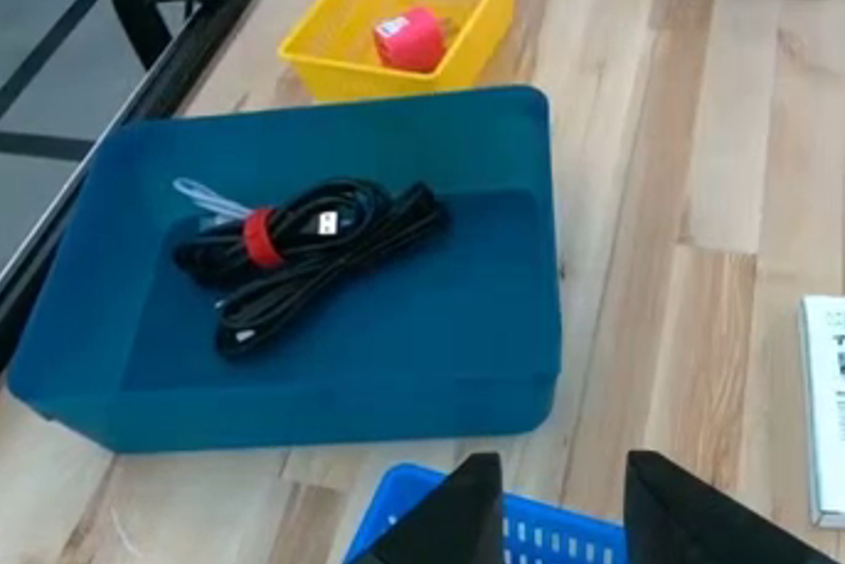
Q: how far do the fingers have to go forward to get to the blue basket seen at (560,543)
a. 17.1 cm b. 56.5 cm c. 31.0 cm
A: a
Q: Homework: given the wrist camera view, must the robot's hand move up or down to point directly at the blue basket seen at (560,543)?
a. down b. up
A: a
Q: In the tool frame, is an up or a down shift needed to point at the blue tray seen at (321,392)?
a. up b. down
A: b
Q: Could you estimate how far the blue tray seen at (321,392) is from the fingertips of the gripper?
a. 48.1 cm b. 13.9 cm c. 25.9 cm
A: c
